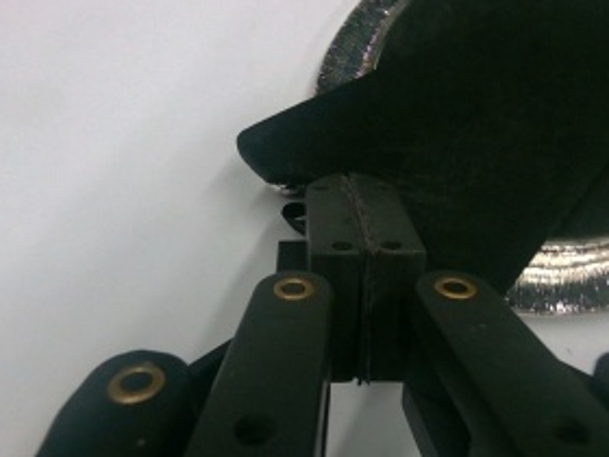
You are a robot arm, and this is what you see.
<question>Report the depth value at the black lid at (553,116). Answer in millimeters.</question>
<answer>117</answer>
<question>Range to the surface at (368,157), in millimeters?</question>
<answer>109</answer>
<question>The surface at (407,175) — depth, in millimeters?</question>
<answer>108</answer>
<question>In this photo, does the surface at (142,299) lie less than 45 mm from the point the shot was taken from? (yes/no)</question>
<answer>No</answer>
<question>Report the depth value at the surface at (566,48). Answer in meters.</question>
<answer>0.129</answer>
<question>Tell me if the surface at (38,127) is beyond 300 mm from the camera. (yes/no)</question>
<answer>No</answer>
